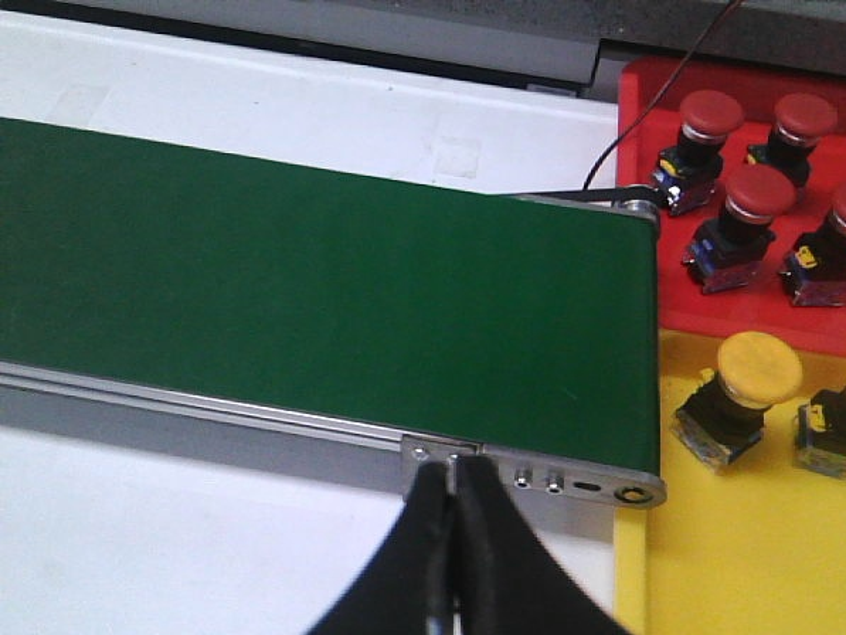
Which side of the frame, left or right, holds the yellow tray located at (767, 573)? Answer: Right.
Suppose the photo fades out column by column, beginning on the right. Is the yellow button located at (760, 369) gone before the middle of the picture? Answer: Yes.
